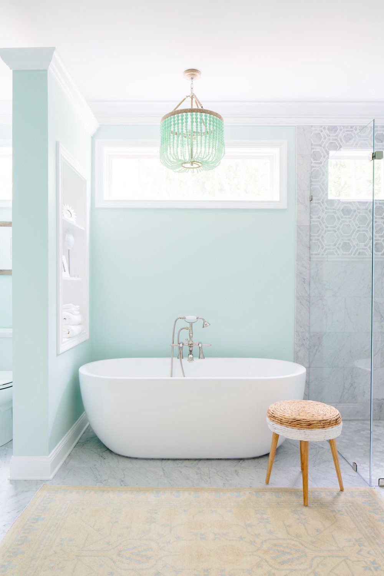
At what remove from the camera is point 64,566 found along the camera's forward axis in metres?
1.59

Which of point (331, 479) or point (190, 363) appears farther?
point (190, 363)

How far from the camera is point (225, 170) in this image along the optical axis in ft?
11.4

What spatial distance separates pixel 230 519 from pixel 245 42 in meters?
2.68

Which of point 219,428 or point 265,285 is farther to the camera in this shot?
point 265,285

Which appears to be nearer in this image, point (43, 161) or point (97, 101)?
point (43, 161)

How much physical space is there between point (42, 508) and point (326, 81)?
330 centimetres

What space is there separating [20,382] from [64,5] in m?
2.10

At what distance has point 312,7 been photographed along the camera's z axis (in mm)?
2090

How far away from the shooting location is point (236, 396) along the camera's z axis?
2439 mm

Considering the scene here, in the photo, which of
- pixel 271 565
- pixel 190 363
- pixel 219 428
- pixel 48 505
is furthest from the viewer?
pixel 190 363

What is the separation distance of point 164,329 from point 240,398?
3.67 ft

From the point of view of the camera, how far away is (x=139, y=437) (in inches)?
97.9

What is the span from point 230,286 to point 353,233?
1.14m

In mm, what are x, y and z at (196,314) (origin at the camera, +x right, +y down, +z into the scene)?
(35, 226, 3352)

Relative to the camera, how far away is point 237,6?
2.09 m

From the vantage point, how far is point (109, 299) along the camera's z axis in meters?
3.37

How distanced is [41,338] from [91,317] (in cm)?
108

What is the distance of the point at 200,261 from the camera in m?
3.35

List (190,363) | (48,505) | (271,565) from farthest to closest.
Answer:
(190,363) → (48,505) → (271,565)

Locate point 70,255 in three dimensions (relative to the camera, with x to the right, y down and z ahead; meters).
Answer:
(-0.98, -0.26, 3.16)

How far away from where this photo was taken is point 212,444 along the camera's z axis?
250 cm

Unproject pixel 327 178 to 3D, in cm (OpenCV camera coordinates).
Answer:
(105, -84, 301)
